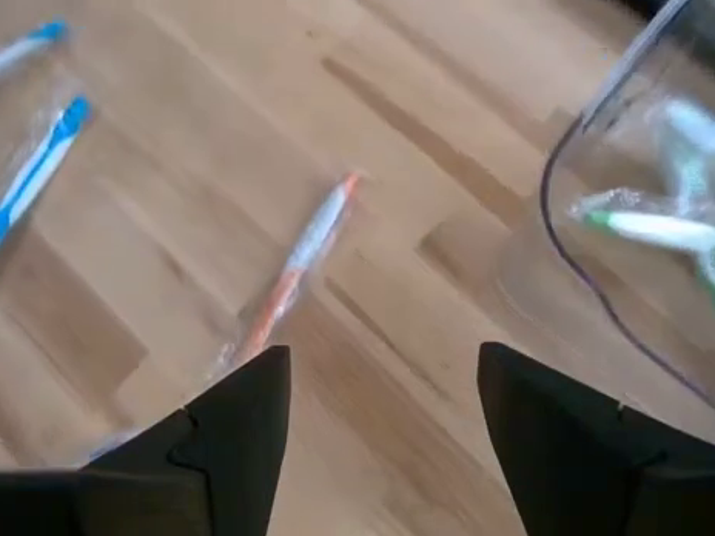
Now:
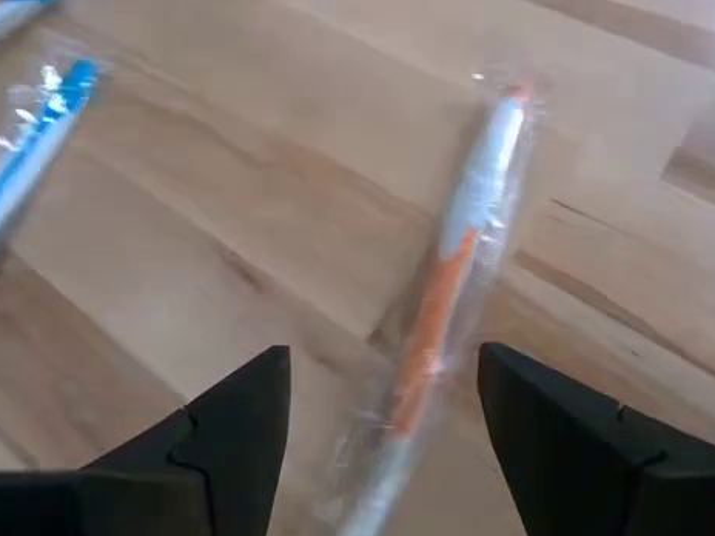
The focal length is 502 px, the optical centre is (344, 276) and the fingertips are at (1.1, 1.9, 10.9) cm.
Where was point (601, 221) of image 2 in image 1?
[377, 269]
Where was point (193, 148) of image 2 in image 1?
[149, 178]
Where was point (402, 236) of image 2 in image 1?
[266, 258]
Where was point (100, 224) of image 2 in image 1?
[90, 219]
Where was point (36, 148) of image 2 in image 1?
[48, 159]
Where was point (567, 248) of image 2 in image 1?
[353, 281]
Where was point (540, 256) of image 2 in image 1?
[338, 283]
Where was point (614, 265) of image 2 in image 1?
[375, 295]
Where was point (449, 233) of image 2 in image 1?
[291, 261]
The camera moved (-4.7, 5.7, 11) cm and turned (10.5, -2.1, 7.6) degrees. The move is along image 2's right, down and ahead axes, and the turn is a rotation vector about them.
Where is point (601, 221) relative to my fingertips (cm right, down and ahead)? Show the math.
In image 1: (377, 269)
Lens distortion: small
Corrected for the turn = (377, 269) rotated by (-10.5, 2.1, -7.6) degrees = (401, 356)
Shift in x = 401 - 601 = -200 px
Pixels from centre = 401 - 344 = 57 px
Depth = (focal length * move right - pixels from centre * move ahead) / shift = (502 * (-4.7) - 57 * 11) / (-200) = (-2359.4 - 627) / (-200) = -2986.4 / (-200) = 14.9 cm
Right of the camera = (x - centre x) * depth / focal length = (601 - 344) * 14.9 / 502 = 7.6 cm
Down from the camera = (y - centre y) * depth / focal length = (221 - 276) * 14.9 / 502 = -1.6 cm
From the fingertips = (right, down, depth) - fingertips = (7.6, -1.6, 14.9) - (1.1, 1.9, 10.9) = (6.5, -3.5, 4.0) cm
Between the fingers? no
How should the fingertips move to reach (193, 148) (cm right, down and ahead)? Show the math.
In image 1: (149, 178)
Lens distortion: small
Corrected for the turn = (149, 178) rotated by (-10.5, 2.1, -7.6) degrees = (168, 296)
Shift in y = 296 - 148 = 148 px
Pixels from centre = 296 - 276 = 20 px
Depth = (focal length * move down - pixels from centre * move ahead) / shift = (502 * 5.7 - 20 * 11) / 148 = (2861.4 - 220) / 148 = 2641.4 / 148 = 17.8 cm
Right of the camera = (x - centre x) * depth / focal length = (193 - 344) * 17.8 / 502 = -5.4 cm
Down from the camera = (y - centre y) * depth / focal length = (148 - 276) * 17.8 / 502 = -4.5 cm
From the fingertips = (right, down, depth) - fingertips = (-5.4, -4.5, 17.8) - (1.1, 1.9, 10.9) = (-6.5, -6.4, 6.9) cm
Between the fingers? no
